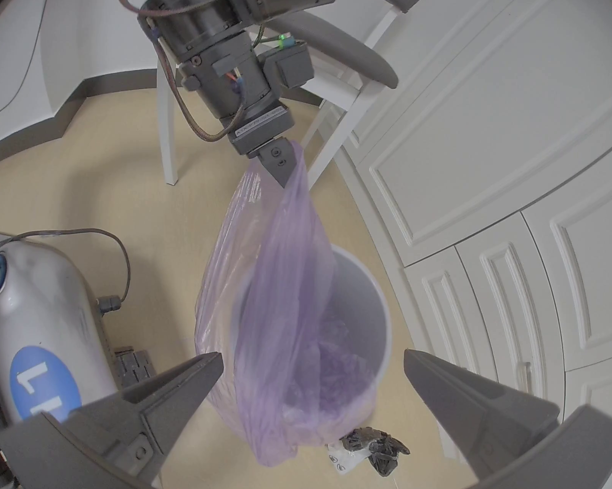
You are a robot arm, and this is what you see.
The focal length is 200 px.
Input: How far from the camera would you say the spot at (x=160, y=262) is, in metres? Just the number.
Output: 0.372
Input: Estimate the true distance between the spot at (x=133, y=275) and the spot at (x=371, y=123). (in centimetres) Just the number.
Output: 80.6
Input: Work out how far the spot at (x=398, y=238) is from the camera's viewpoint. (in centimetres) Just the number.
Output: 59.0
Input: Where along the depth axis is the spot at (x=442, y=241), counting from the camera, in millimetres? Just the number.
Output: 464
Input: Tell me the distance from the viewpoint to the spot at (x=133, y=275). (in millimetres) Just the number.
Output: 333
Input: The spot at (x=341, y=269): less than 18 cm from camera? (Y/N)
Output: N.
